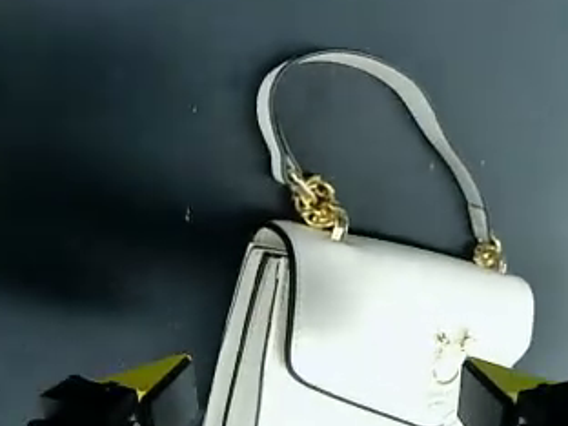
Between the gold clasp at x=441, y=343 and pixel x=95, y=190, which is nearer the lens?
Pixel x=95, y=190
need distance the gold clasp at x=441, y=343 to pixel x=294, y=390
84 mm
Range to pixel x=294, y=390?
143 mm
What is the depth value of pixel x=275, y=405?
140 mm
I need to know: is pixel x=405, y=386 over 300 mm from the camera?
Nope
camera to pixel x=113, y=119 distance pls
153 mm
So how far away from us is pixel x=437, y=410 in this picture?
177 mm
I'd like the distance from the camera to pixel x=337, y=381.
148 mm
